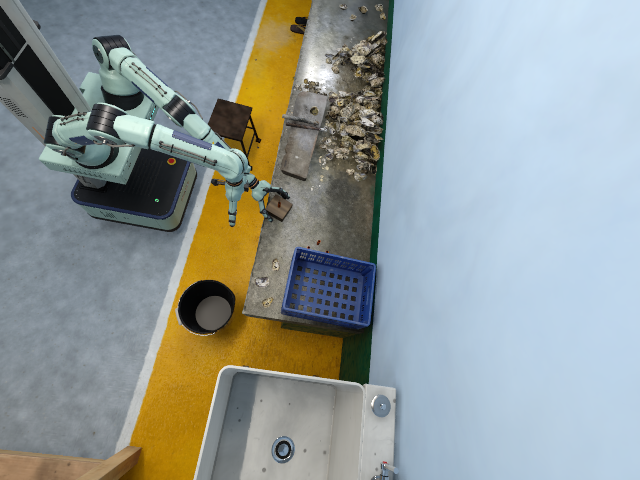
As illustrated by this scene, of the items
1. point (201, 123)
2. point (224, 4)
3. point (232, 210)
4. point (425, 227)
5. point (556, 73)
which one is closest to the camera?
point (556, 73)

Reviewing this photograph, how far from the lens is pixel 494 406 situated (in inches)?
24.94

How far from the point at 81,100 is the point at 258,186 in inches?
31.14

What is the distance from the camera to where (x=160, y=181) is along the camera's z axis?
1825 mm

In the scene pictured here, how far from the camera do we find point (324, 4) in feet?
7.83

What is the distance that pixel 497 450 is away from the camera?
60.5cm

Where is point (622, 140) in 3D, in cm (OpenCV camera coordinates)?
(46.6, -15.3, 48.1)

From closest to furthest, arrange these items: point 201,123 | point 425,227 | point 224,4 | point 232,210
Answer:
1. point 425,227
2. point 232,210
3. point 201,123
4. point 224,4

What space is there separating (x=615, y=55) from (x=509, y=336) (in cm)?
52.4

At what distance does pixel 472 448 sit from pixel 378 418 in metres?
0.41

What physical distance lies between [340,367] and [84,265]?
5.331ft

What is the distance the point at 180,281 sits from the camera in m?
1.90

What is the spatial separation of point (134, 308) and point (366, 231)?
1401mm

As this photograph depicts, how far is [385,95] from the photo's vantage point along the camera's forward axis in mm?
2053

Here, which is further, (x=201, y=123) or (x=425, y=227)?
(x=201, y=123)

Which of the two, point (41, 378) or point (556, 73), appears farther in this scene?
point (41, 378)

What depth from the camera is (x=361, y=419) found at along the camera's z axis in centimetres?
102.3

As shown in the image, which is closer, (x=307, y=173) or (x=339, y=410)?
(x=339, y=410)

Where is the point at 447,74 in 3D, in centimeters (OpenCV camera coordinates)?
(47.3, -61.4, 116.0)

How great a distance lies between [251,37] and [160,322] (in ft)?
8.01

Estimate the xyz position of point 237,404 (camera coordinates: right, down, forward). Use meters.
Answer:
(-0.328, 0.654, 1.242)

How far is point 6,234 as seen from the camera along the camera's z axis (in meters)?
1.82

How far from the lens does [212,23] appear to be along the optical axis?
269.6 centimetres
